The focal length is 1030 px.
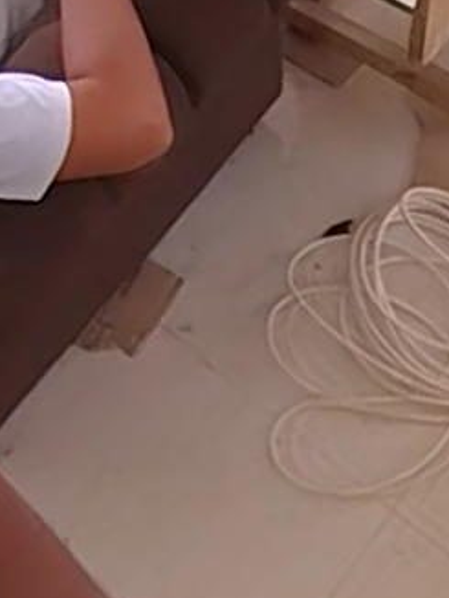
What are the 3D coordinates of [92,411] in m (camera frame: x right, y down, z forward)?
(-0.193, 0.160, 1.565)

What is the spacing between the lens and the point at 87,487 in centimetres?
151.4

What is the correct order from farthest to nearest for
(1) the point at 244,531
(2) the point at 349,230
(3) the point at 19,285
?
(2) the point at 349,230 > (1) the point at 244,531 > (3) the point at 19,285

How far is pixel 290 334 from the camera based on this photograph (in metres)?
1.591

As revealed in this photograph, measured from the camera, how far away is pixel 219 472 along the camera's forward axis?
1532 millimetres

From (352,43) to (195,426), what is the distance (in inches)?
28.49

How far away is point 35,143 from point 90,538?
0.722 meters

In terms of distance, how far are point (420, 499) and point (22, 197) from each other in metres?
0.777

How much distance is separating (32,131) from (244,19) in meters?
0.319

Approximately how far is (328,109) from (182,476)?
672 millimetres

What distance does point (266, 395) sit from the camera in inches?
61.56

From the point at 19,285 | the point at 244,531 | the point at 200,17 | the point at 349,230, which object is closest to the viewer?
the point at 19,285

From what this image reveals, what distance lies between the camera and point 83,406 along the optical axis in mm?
1572

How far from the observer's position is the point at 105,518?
1507 mm

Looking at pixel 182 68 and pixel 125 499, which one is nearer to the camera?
pixel 182 68

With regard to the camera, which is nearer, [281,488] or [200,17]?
[200,17]

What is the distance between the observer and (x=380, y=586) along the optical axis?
4.809 feet

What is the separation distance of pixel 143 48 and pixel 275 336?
2.201ft

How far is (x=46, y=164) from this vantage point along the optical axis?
970 millimetres

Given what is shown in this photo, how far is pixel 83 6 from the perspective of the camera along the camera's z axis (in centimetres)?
102.3

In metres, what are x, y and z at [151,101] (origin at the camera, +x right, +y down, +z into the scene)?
(-0.073, -0.194, 1.011)

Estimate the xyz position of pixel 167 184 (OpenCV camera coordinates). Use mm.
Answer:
(-65, -130, 1173)

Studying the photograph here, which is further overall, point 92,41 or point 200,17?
point 200,17
